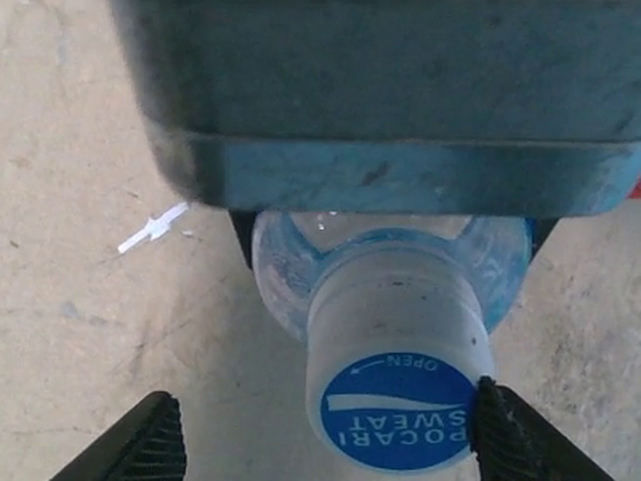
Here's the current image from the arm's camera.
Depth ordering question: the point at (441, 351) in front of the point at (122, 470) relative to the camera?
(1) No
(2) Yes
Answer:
(1)
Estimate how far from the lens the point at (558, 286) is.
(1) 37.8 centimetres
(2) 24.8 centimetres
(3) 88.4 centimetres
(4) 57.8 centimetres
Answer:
(1)
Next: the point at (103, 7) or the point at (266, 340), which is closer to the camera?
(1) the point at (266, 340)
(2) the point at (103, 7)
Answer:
(2)
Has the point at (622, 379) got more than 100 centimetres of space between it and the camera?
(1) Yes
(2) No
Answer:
(2)
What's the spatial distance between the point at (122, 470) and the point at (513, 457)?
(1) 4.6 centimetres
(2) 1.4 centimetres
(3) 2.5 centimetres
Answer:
(1)
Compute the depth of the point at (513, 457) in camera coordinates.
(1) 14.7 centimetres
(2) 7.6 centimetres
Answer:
(2)
